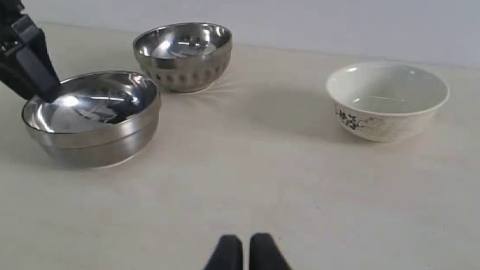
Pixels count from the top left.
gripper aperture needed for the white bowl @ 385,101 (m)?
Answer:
0.107
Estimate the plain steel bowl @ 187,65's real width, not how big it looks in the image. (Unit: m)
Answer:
0.121
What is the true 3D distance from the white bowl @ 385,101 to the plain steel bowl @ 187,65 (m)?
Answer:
0.249
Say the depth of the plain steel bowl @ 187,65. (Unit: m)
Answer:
0.536
